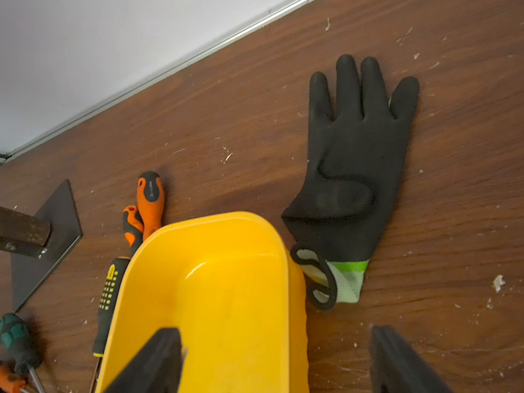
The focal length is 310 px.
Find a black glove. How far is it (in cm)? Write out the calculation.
Location: (335, 217)
Edges: (318, 307), (370, 57)
Size in pixels = √((370 - 318)² + (307 - 57)²) = 255 px
Physical size ≈ 22.8 cm
Depth = focal length × physical size / size in pixels = 310 × 22.8 / 255 = 27.7 cm
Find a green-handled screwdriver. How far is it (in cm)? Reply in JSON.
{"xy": [16, 337], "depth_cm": 40.4}
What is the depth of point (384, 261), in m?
0.248
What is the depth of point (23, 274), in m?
0.504
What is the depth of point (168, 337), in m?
0.084
